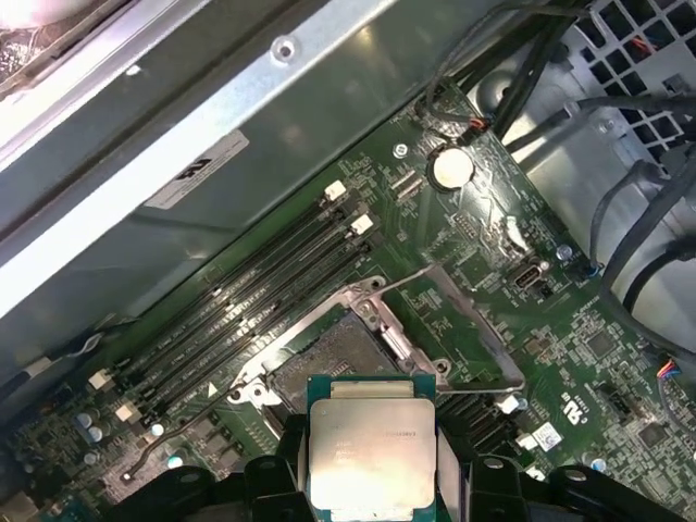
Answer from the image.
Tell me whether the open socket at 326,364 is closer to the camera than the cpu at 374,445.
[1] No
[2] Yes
[1] No
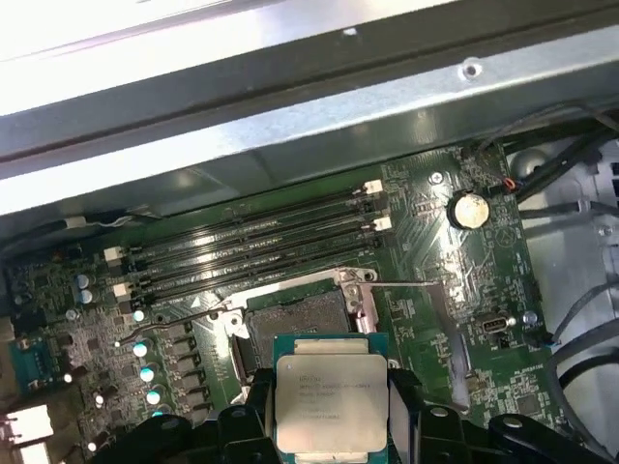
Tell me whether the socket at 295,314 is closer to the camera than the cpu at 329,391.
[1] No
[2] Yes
[1] No
